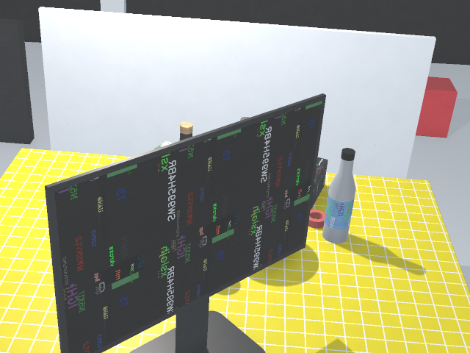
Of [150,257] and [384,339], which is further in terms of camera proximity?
[384,339]

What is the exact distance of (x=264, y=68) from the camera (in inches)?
80.70

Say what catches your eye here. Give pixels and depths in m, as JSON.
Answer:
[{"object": "bottle", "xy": [340, 200], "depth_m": 1.546}]

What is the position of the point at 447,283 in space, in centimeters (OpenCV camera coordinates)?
(46.8, 23.5, 150.0)

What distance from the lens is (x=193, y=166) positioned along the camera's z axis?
1030 mm

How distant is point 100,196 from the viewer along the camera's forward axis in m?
0.932

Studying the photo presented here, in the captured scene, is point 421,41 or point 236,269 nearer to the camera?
point 236,269

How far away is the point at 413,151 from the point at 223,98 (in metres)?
2.027

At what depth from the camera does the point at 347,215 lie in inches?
61.86

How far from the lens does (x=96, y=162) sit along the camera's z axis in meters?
1.870

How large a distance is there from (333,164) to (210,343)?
3.437 feet

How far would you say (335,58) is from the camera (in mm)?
2021

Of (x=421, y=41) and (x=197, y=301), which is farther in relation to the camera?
(x=421, y=41)

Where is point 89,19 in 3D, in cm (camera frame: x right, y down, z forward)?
(-42.9, -46.1, 200.4)

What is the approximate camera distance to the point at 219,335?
130.5 cm

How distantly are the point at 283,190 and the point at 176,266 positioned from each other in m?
0.243

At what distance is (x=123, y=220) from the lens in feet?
3.212

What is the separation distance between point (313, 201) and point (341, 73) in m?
0.497
